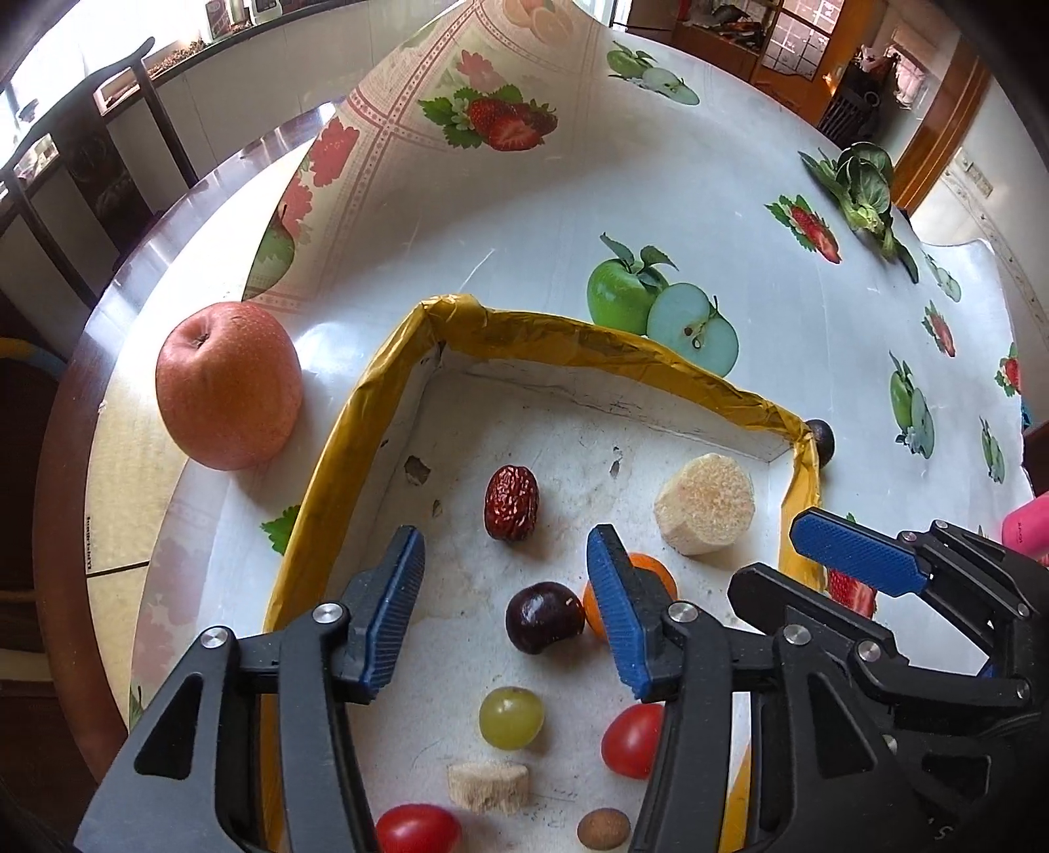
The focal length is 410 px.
Question: In the wrist camera image, does the dark cherry at (543, 617) need to be moved right or left to be at the tray at (368, 420)?
Answer: Left

Question: Which way along the image's horizontal axis does the green grape at (510, 717) need to go to meet the large apple at (228, 386)? Reply with left or right.
Answer: Left

Question: Getting the red date at (512, 504) to the large apple at (228, 386) means moving it which way on screen, right or left?
Answer: Left

Question: Please say whether the red date at (512, 504) is narrow enough for gripper fingers that open to 40 mm.
Answer: Yep

Question: In the camera image, is the large apple at (228, 386) up or down from the green grape at (510, 717)?
Answer: Up

Question: With the large apple at (228, 386) as the fixed target, is the dark cherry at (543, 617) moved down or up in the image?
Answer: Up

Question: Up or down in the image: which way must the dark cherry at (543, 617) move to reach the tray at (368, 420)?
Answer: Up

